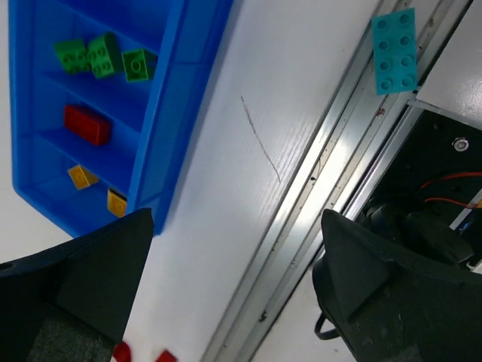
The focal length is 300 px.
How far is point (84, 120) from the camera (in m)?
0.384
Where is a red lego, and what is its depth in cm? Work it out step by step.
Location: (86, 124)
Opposite edges: (65, 111), (109, 137)
Span in pixels = √((109 - 65)² + (137 - 111)²) = 51 px
Real span ≈ 7.0 cm
Distance from the camera = focal length × real span / span in pixels = 300 × 7.0 / 51 = 41.2 cm
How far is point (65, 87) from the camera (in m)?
0.342
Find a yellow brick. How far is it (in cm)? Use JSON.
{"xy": [83, 177], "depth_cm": 42.3}
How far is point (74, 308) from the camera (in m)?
0.084
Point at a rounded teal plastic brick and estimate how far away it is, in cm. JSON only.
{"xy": [394, 29], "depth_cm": 23.7}
